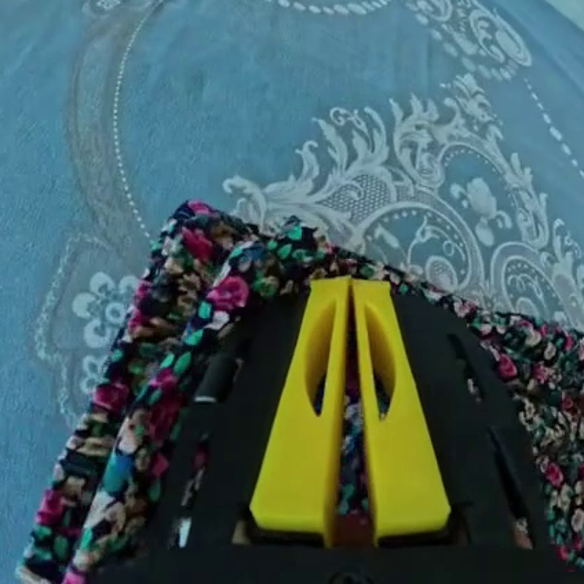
- farther from camera (the spot at (190, 113) vs the spot at (474, 423)): the spot at (190, 113)
- farther from camera (the spot at (429, 137) vs the spot at (127, 134)): the spot at (429, 137)
- farther from camera (the spot at (296, 426) vs the spot at (176, 159)): the spot at (176, 159)
